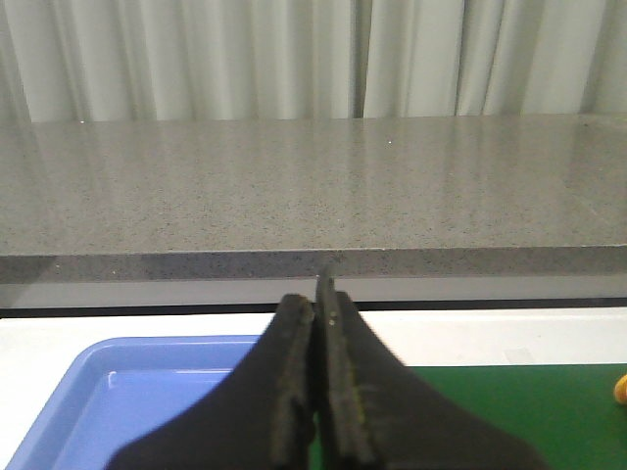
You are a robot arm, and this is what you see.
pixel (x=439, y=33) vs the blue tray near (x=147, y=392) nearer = The blue tray near (x=147, y=392)
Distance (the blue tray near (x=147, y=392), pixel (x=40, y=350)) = 162 mm
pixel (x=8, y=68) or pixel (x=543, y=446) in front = Pixel (x=543, y=446)
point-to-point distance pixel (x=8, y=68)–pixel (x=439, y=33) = 985 mm
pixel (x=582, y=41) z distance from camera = 1114 mm
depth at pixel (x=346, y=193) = 756 mm
